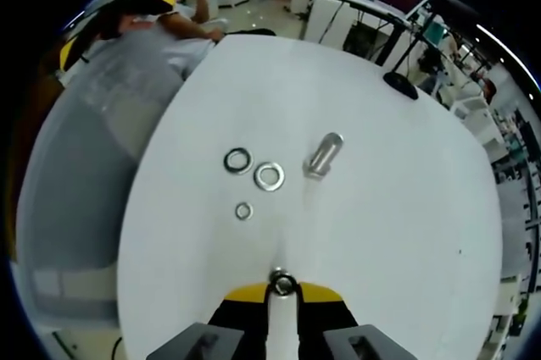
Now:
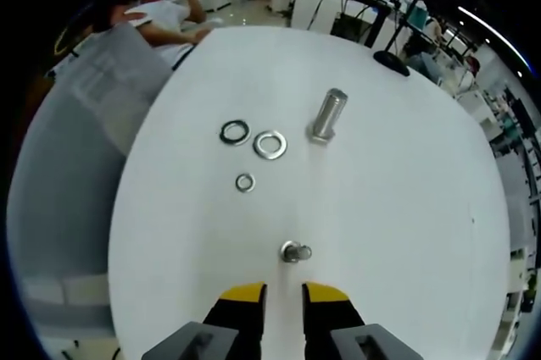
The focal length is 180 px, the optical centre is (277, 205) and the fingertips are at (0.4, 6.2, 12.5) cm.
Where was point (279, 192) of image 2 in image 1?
[273, 222]
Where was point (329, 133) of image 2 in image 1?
[325, 169]
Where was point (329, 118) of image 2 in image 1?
[325, 158]
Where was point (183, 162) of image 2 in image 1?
[189, 184]
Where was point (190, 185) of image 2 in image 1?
[195, 207]
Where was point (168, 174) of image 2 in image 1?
[175, 194]
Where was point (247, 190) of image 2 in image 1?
[245, 218]
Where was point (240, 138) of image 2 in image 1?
[242, 167]
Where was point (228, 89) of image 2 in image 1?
[234, 112]
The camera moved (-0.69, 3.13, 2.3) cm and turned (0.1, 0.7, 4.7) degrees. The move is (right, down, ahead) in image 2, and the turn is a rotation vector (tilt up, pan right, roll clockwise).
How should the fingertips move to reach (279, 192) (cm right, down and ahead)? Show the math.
Match in image 1: (273, 222)
Lens distortion: small
With the camera's turn undone = (273, 222) rotated by (-0.1, -0.7, -4.7) degrees = (272, 223)
Disparity in y = 223 - 192 = 31 px
Pixels from centre = 223 - 205 = 18 px
Depth = (focal length × move down - pixels from centre × move ahead) / disparity = (180 × 3.13 - 18 × 2.3) / 31 = (563.4 - 41.4) / 31 = 522 / 31 = 16.8 cm
Right of the camera = (x - centre x) × depth / focal length = (279 - 277) × 16.8 / 180 = 0.2 cm
Down from the camera = (y - centre y) × depth / focal length = (192 - 205) × 16.8 / 180 = -1.2 cm
Offset = (right, down, depth) - fingertips = (0.2, -1.2, 16.8) - (0.4, 6.2, 12.5) = (-0.2, -7.4, 4.3) cm
Would the fingertips close on that exact spot? no
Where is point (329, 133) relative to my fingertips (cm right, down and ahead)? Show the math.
Match in image 1: (325, 169)
Lens distortion: too large to triangulate
Depth by eye ≈ 17.3 cm
Right of the camera ≈ 5.5 cm
Down from the camera ≈ -7.6 cm
Offset = (right, down, depth) - fingertips = (5.5, -7.6, 17.3) - (0.4, 6.2, 12.5) = (5.1, -13.8, 4.8) cm
Would the fingertips close on that exact spot? no
